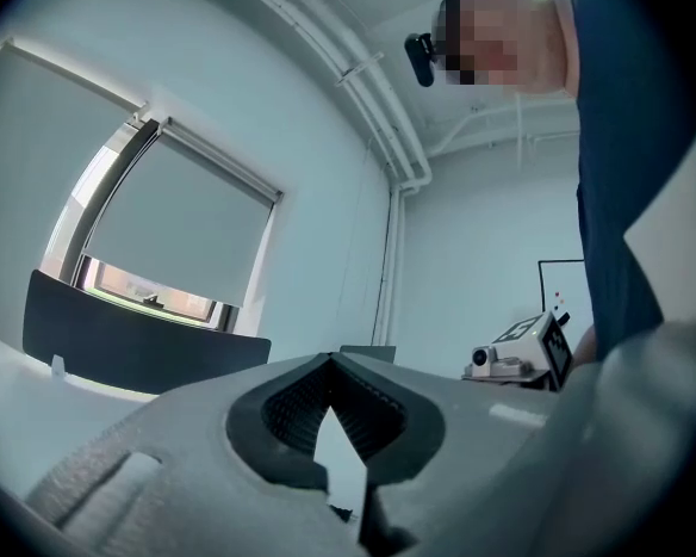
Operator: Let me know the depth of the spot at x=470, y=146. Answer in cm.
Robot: Around 166.4 centimeters
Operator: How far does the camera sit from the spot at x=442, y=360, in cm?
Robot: Around 137.6 centimeters
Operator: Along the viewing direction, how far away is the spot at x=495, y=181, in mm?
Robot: Around 1498 millimeters
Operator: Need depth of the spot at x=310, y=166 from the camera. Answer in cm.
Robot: Around 96.8 centimeters
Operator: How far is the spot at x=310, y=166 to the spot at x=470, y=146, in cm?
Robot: Around 210.7 centimeters
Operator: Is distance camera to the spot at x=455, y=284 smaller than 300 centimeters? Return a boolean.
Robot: True
